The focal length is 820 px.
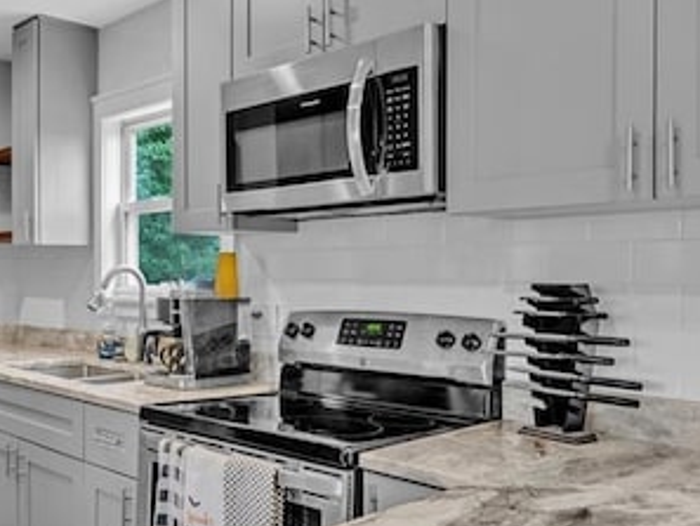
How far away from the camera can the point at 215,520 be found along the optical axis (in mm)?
2084

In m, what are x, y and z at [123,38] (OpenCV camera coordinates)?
(-1.04, -1.03, 3.69)

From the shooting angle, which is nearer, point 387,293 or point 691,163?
point 691,163

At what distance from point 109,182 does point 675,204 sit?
270cm

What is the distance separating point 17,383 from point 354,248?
1329 millimetres

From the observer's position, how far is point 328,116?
7.45ft

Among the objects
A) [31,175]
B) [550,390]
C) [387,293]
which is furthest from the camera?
[31,175]

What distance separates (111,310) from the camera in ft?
12.1

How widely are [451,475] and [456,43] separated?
1029 millimetres

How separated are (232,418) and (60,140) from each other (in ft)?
6.76

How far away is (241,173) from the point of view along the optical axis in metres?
2.54

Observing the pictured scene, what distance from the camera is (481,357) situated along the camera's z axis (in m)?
2.28

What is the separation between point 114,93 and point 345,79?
182 cm

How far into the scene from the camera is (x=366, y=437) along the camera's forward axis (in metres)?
2.05

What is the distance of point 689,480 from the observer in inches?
65.5

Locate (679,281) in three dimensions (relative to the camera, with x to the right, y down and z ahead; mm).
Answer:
(743, 44, 2038)

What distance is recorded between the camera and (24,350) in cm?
400

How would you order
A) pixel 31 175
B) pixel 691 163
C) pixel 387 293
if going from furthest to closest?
pixel 31 175 → pixel 387 293 → pixel 691 163

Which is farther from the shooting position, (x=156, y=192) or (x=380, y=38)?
(x=156, y=192)

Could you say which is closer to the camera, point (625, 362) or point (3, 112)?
point (625, 362)

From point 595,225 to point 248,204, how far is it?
971 millimetres

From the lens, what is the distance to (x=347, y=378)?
8.36ft

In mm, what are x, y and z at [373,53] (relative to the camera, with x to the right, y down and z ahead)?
(53, -543, 2173)
